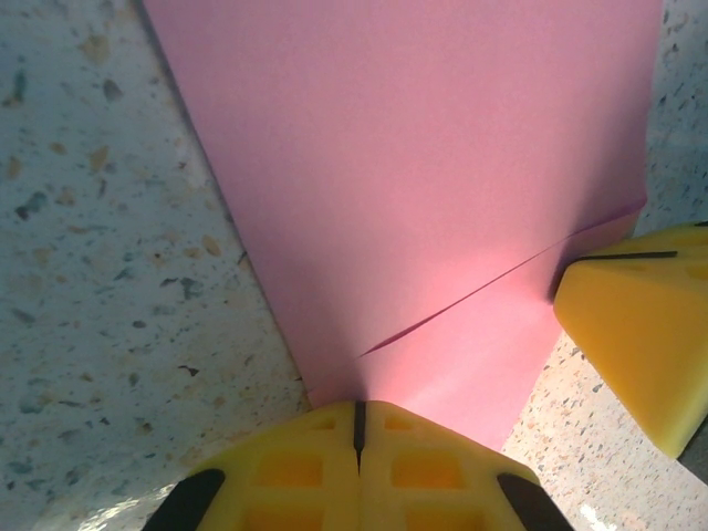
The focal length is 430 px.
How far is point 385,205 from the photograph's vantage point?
7.6 cm

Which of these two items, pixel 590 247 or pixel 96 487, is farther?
pixel 590 247

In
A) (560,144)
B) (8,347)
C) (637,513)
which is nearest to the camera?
(8,347)

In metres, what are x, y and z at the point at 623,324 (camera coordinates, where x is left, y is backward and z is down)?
(-0.057, -0.090, 0.013)

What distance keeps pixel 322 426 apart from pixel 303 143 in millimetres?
50

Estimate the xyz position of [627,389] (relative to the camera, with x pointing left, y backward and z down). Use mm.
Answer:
(-57, -89, 26)

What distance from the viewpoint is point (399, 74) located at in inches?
2.68

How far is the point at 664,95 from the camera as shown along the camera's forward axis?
0.098m

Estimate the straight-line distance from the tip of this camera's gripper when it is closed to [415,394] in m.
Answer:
0.015

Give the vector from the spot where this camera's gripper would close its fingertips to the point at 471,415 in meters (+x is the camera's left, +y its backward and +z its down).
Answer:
(-0.030, -0.021, 0.006)

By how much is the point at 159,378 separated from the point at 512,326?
0.262ft

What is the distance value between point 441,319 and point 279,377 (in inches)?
1.45

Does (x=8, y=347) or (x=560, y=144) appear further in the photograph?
(x=560, y=144)

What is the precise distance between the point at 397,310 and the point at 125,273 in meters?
0.050

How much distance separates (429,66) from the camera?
2.75 inches

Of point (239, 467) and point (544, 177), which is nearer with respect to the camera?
point (239, 467)

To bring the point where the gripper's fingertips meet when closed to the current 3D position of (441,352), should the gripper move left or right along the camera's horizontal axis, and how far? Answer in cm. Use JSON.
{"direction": "right", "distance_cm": 1.9}

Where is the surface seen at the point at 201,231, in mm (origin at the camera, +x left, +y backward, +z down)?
(23, -64, -5)

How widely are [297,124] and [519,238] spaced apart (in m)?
0.057

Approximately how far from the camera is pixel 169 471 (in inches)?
3.07

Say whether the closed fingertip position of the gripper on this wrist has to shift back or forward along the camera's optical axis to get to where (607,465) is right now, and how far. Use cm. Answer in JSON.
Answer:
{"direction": "forward", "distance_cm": 7.7}

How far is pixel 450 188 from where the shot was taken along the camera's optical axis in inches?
3.20

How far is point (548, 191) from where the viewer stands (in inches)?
3.68

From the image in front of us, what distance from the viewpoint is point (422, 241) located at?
8.3cm

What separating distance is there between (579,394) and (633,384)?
0.175 ft

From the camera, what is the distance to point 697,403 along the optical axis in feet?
0.253

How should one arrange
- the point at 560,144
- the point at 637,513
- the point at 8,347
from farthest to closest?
the point at 637,513 → the point at 560,144 → the point at 8,347
